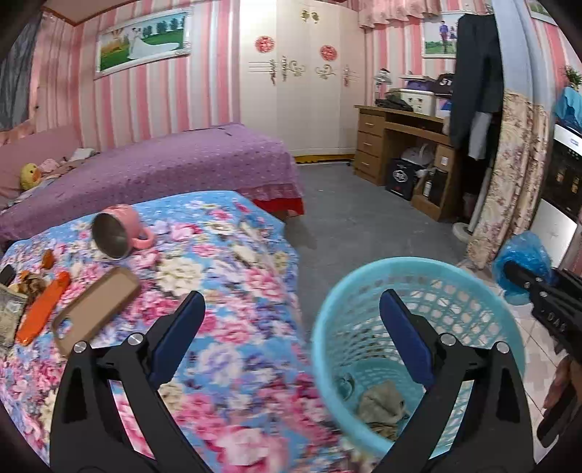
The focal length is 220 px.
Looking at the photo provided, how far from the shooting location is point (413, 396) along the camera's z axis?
0.28 m

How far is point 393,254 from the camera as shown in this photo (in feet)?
3.59

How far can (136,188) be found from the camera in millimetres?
810

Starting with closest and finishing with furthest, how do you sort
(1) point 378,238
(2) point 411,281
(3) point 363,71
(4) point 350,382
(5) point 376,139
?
(2) point 411,281 → (4) point 350,382 → (1) point 378,238 → (5) point 376,139 → (3) point 363,71

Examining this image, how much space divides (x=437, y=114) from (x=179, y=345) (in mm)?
2133

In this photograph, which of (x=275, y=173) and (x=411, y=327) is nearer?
(x=411, y=327)

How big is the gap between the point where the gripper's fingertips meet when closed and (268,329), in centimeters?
8.3

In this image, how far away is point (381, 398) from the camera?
278 millimetres

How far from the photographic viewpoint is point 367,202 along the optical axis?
164.7 cm

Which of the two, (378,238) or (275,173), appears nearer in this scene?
(275,173)

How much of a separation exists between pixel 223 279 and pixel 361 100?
9.571 ft

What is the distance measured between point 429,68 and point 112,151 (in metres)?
3.27

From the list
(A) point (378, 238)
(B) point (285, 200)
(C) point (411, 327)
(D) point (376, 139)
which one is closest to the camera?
(C) point (411, 327)

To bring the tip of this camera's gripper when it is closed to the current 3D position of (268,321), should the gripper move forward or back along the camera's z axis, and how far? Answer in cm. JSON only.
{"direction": "forward", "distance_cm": 6.8}

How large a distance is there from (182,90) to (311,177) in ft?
6.38

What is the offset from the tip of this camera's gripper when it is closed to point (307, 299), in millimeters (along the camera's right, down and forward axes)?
(65, 230, 727)

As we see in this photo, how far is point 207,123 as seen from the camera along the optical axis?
2467mm

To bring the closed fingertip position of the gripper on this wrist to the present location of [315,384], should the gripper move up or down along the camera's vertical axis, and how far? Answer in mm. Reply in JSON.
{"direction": "down", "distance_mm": 83}

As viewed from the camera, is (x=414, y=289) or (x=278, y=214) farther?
(x=278, y=214)

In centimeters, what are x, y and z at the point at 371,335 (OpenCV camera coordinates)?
(12.7, 16.3, 31.1)

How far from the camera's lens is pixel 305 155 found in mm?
2529

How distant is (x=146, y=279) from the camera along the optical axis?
0.23 metres

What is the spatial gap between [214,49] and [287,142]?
62.85 inches

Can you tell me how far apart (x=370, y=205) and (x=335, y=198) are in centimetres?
27.7

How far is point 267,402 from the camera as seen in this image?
129 mm

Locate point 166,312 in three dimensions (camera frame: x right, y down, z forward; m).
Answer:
(-0.128, 0.083, 0.197)

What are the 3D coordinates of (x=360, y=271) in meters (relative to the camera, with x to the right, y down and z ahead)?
(0.079, 0.046, 0.245)
